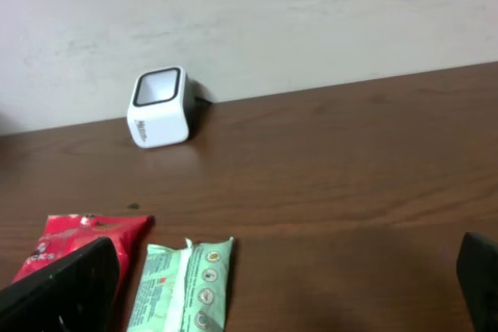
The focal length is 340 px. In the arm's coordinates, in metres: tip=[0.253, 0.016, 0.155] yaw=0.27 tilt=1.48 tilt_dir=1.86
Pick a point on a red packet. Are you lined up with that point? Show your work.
Red packet: pixel (72, 229)
Where the gripper would land if lowered straight down: below the image
Error right in the image: about -0.250 m
Error up in the image: about 0.189 m
Image right, in the arm's axes = (cos(yaw), sin(yaw)) = (cos(0.27), sin(0.27)) = (0.964, 0.267)
Image up, in the arm's axes = (-sin(yaw), cos(yaw)) = (-0.267, 0.964)
Move = error right * image right + error up * image up = -0.250 * (0.964, 0.267) + 0.189 * (-0.267, 0.964) = (-0.291, 0.115) m
New position = tip + move = (0.253, 0.016) + (-0.291, 0.115) = (-0.038, 0.131) m
Length of the move = sqrt((-0.291)^2 + 0.115^2) = 0.313 m
Lined up (within 0.02 m)? 0.313 >= 0.02, so no
